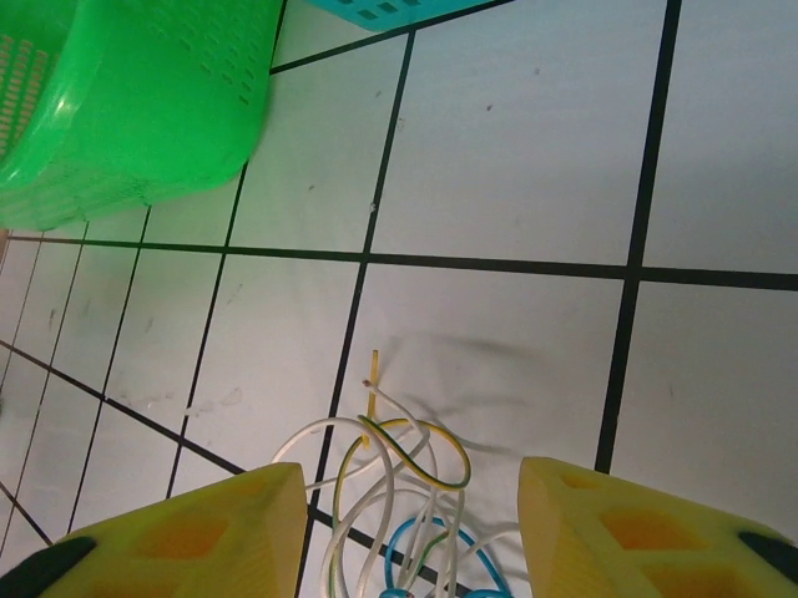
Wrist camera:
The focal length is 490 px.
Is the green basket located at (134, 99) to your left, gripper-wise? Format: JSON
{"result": true}
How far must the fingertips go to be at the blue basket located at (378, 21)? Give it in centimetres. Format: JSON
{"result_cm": 18.3}
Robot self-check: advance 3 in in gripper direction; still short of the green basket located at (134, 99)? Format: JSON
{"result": true}
